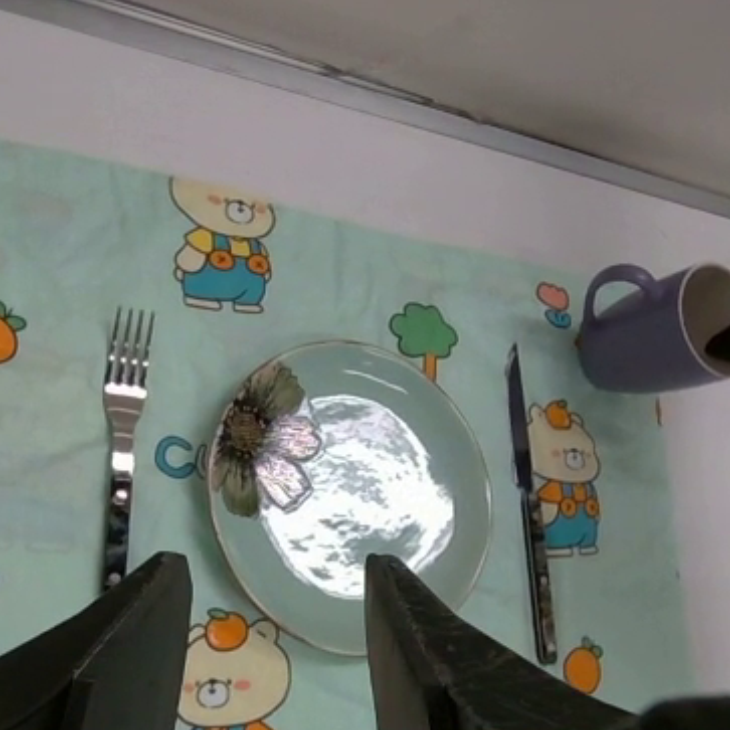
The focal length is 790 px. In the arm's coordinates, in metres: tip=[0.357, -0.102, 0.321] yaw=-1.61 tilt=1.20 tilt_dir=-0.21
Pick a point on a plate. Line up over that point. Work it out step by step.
Plate: at (393, 481)
Where the gripper would land: (66, 654)
Gap right in the image ≈ 0.200 m
Gap up in the image ≈ 0.115 m
Image right, in the arm's axes = (cos(yaw), sin(yaw)) = (cos(-1.61), sin(-1.61)) = (-0.039, -0.999)
Image up, in the arm's axes = (-sin(yaw), cos(yaw)) = (0.999, -0.039)
Move = gap right × image right + gap up × image up = 0.200 × (-0.039, -0.999) + 0.115 × (0.999, -0.039) = (0.107, -0.204) m
Target = tip + move = (0.357, -0.102) + (0.107, -0.204) = (0.464, -0.306) m
Length of the move = √(0.107² + (-0.204)²) = 0.230 m
Lined up before the move (within 0.02 m)? 0.230 ≥ 0.02, so no
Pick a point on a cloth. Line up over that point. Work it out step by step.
Cloth: at (27, 240)
Where the gripper would land: (66, 654)
Gap right in the image ≈ -0.041 m
Gap up in the image ≈ 0.237 m
Image right, in the arm's axes = (cos(yaw), sin(yaw)) = (cos(-1.61), sin(-1.61)) = (-0.039, -0.999)
Image up, in the arm's axes = (-sin(yaw), cos(yaw)) = (0.999, -0.039)
Move = gap right × image right + gap up × image up = -0.041 × (-0.039, -0.999) + 0.237 × (0.999, -0.039) = (0.238, 0.032) m
Target = tip + move = (0.357, -0.102) + (0.238, 0.032) = (0.595, -0.070) m
Length of the move = √(0.238² + 0.032²) = 0.240 m
Lined up before the move (within 0.02 m)? 0.240 ≥ 0.02, so no
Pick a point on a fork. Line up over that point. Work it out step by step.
Fork: at (129, 350)
Where the gripper would land: (66, 654)
Gap right in the image ≈ 0.023 m
Gap up in the image ≈ 0.178 m
Image right, in the arm's axes = (cos(yaw), sin(yaw)) = (cos(-1.61), sin(-1.61)) = (-0.039, -0.999)
Image up, in the arm's axes = (-sin(yaw), cos(yaw)) = (0.999, -0.039)
Move = gap right × image right + gap up × image up = 0.023 × (-0.039, -0.999) + 0.178 × (0.999, -0.039) = (0.177, -0.030) m
Target = tip + move = (0.357, -0.102) + (0.177, -0.030) = (0.534, -0.132) m
Length of the move = √(0.177² + (-0.030)²) = 0.180 m
Lined up before the move (within 0.02 m)? 0.180 ≥ 0.02, so no
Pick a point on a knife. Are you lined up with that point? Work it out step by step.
Knife: at (531, 511)
Where the gripper would land: (66, 654)
Gap right in the image ≈ 0.314 m
Gap up in the image ≈ 0.104 m
Image right, in the arm's axes = (cos(yaw), sin(yaw)) = (cos(-1.61), sin(-1.61)) = (-0.039, -0.999)
Image up, in the arm's axes = (-sin(yaw), cos(yaw)) = (0.999, -0.039)
Move = gap right × image right + gap up × image up = 0.314 × (-0.039, -0.999) + 0.104 × (0.999, -0.039) = (0.092, -0.318) m
Target = tip + move = (0.357, -0.102) + (0.092, -0.318) = (0.449, -0.420) m
Length of the move = √(0.092² + (-0.318)²) = 0.331 m
Lined up (within 0.02 m)? 0.331 ≥ 0.02, so no
